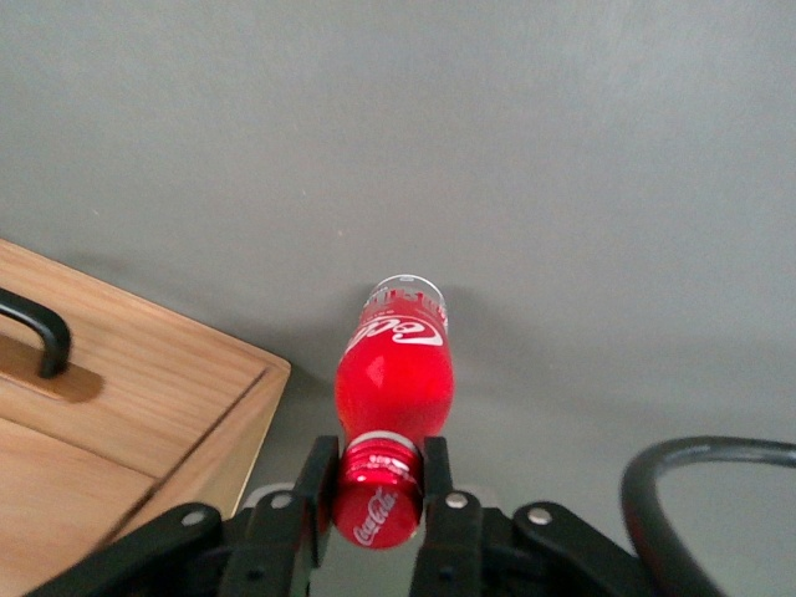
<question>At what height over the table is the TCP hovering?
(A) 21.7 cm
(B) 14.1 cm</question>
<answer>(A) 21.7 cm</answer>
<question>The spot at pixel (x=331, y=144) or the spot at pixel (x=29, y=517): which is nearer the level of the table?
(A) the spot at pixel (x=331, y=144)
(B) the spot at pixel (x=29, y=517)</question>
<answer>(A) the spot at pixel (x=331, y=144)</answer>
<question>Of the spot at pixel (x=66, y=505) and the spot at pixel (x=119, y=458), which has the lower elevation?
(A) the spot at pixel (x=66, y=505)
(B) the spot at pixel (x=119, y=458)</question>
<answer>(B) the spot at pixel (x=119, y=458)</answer>
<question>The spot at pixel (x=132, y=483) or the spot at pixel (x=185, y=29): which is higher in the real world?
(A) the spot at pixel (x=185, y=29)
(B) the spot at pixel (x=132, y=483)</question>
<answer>(B) the spot at pixel (x=132, y=483)</answer>
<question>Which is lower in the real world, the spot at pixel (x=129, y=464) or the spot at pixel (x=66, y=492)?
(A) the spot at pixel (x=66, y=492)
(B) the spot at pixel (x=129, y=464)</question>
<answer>(B) the spot at pixel (x=129, y=464)</answer>
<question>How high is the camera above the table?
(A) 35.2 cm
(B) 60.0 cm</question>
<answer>(A) 35.2 cm</answer>
